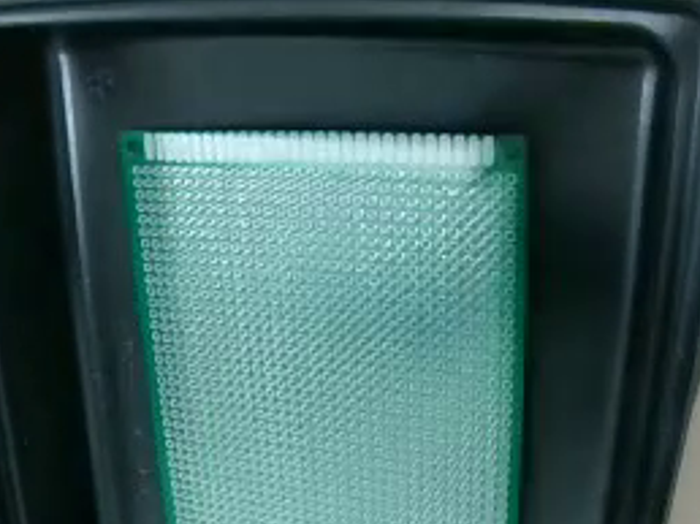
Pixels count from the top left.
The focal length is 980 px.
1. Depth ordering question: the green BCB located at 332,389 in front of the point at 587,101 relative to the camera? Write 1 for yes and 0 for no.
0
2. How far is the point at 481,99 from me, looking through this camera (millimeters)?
The point at 481,99 sits about 162 millimeters away.
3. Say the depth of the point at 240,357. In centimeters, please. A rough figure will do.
That's 19 centimeters.
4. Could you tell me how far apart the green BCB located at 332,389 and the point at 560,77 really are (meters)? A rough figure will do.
Approximately 0.07 meters.
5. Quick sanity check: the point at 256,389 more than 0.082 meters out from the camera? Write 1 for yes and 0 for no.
1
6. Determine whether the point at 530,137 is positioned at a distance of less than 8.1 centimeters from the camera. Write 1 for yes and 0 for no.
0
